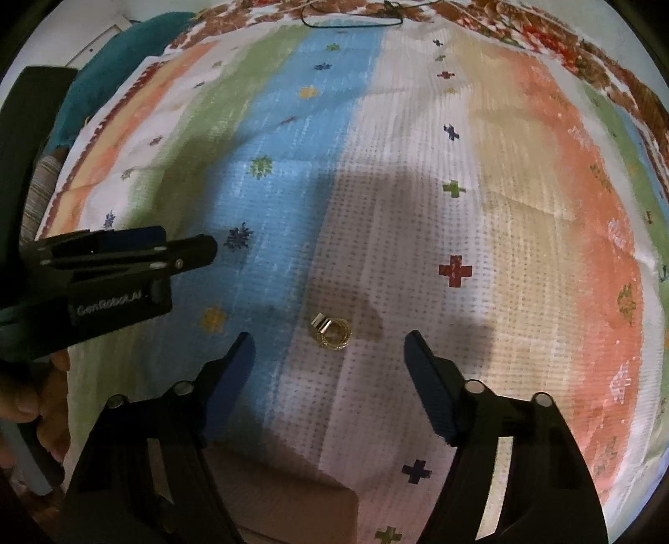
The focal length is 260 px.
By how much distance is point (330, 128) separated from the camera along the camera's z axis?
0.18 meters

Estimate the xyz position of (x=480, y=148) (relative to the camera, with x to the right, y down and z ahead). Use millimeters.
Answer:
(116, -99, 162)

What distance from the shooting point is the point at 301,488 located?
0.361 feet

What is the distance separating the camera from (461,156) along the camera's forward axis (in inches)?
6.33

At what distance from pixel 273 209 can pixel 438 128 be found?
0.472 feet

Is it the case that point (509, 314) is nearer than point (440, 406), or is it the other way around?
point (440, 406)

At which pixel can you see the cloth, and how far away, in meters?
[542, 176], 0.149 meters

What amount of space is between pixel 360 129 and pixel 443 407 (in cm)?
19.1

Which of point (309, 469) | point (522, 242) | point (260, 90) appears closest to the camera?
point (309, 469)

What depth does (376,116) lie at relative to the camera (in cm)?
18.1

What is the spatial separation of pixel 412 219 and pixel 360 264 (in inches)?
1.72

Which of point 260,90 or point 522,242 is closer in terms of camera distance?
point 522,242

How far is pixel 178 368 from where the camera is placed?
0.14 m

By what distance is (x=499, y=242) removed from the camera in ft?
0.45

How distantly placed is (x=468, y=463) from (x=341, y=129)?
0.700ft

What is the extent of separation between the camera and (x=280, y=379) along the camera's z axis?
13.4 centimetres

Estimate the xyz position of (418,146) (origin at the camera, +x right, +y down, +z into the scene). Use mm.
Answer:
(62, -93, 166)

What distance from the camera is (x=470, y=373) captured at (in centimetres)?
11.8
